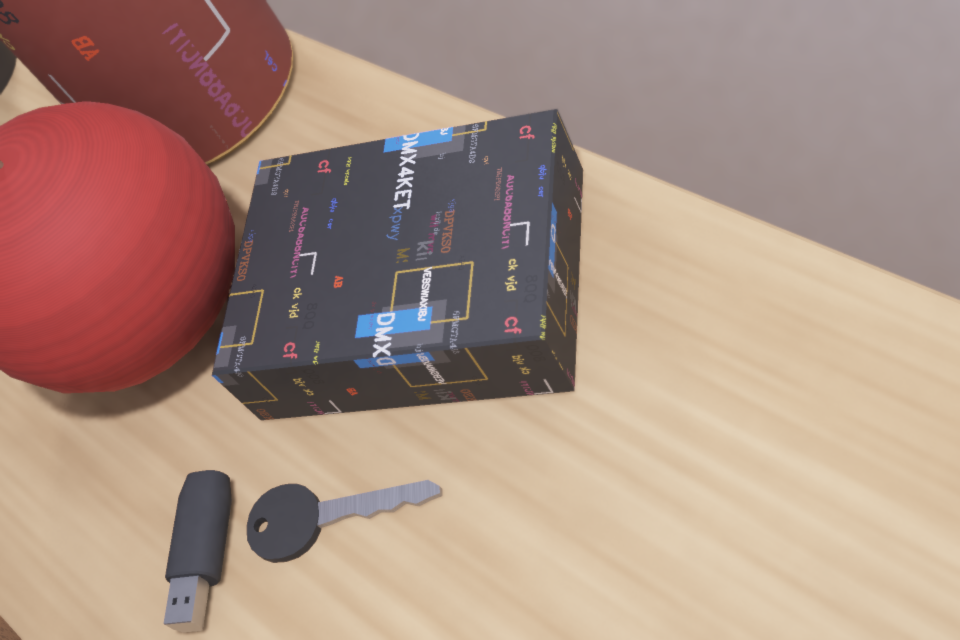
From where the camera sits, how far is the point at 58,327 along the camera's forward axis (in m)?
0.29

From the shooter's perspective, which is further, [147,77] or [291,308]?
[147,77]

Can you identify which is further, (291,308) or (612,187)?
(612,187)

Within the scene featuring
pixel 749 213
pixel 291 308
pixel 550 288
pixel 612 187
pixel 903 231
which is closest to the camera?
pixel 550 288

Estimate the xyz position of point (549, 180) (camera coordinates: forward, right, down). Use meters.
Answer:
(0.294, 0.018, -0.035)

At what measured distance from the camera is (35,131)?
300mm

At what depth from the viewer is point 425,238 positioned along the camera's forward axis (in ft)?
0.98

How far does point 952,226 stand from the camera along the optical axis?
520mm

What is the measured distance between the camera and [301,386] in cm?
30.0

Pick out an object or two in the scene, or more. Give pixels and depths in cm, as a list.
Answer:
- key [310,515]: 29.6 cm
- plug [197,547]: 29.3 cm

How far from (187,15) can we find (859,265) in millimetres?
203

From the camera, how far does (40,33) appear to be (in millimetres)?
329

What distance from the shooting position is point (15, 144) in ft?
0.98

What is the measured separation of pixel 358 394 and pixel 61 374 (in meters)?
0.08

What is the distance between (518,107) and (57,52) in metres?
0.41

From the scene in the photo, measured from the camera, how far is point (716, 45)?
523mm

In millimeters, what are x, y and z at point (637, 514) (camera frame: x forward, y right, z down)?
(269, 37, 45)

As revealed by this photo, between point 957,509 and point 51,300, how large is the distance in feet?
0.71
